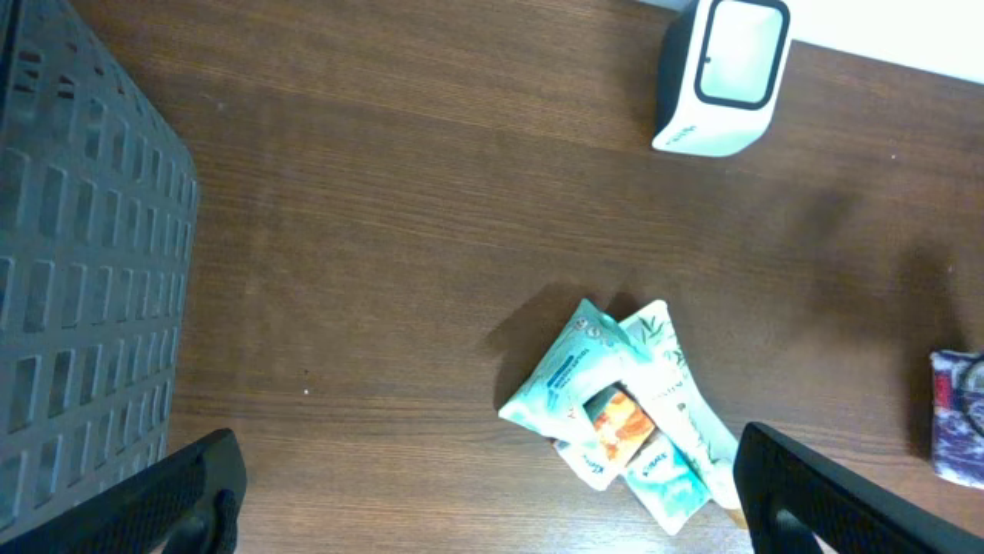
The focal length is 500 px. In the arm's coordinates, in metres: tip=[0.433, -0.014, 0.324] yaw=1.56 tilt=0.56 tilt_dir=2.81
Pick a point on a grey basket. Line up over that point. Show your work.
Grey basket: pixel (97, 168)
Spot straight below the gripper: (416, 346)
Error right in the image ≈ -0.152 m
Error up in the image ≈ 0.090 m
Image right, in the arm's axes = (cos(yaw), sin(yaw)) = (cos(1.56), sin(1.56)) = (0.011, 1.000)
Image up, in the arm's axes = (-sin(yaw), cos(yaw)) = (-1.000, 0.011)
Move = error right · image right + error up · image up = -0.152 · (0.011, 1.000) + 0.090 · (-1.000, 0.011) = (-0.092, -0.151) m
New position = tip + move = (0.433, -0.014) + (-0.092, -0.151) = (0.341, -0.165) m
Length of the move = √((-0.092)² + (-0.151)²) = 0.177 m
Lined up to begin with (within 0.02 m)? 0.177 ≥ 0.02, so no
